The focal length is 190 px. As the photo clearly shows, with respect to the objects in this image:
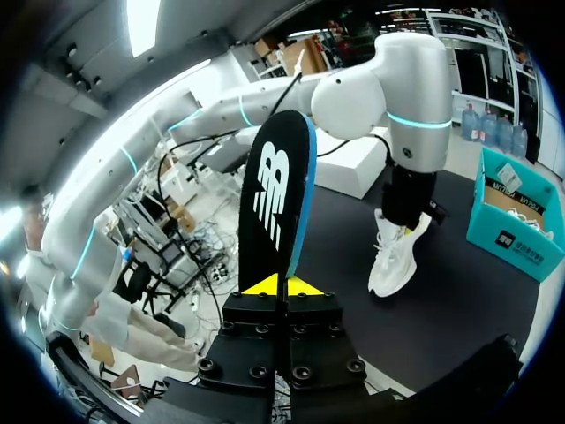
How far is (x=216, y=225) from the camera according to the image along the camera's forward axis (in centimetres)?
242.9

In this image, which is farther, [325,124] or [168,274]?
[168,274]

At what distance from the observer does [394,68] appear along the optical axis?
0.141 metres

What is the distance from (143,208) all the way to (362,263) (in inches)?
78.89

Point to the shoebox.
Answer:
(516,222)

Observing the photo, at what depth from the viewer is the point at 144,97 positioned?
2.922m

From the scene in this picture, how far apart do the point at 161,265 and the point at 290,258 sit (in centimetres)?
212.2

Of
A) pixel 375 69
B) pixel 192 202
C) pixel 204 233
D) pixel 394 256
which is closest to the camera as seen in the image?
pixel 375 69

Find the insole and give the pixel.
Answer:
(274,203)

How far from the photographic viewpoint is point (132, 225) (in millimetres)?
1511

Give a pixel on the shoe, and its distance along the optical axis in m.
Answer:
(395, 257), 0.352 m

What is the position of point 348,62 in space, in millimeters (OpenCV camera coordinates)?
(1235, -2817, 2635)

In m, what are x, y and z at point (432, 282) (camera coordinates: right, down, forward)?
(0.371, 0.185, 0.332)

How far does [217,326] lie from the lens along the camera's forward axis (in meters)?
1.313

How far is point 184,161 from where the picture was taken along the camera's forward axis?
2874 mm

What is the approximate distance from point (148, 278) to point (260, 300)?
228.4 centimetres

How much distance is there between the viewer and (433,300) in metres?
0.300

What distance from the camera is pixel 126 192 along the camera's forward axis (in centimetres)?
125.4

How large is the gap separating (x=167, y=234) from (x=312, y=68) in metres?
3.523

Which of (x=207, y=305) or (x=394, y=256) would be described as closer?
(x=394, y=256)
